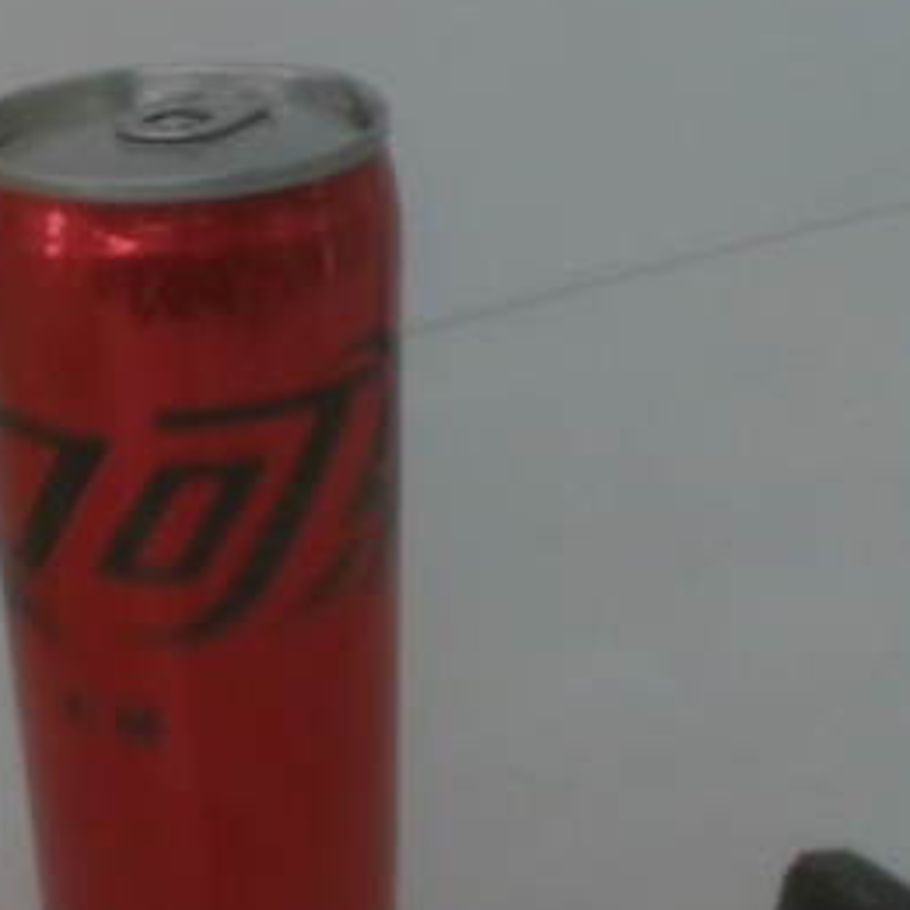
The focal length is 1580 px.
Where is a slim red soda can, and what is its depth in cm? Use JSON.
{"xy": [176, 190], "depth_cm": 16.5}
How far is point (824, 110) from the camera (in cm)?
60.6
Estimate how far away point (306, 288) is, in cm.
17.7
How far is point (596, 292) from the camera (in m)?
0.575
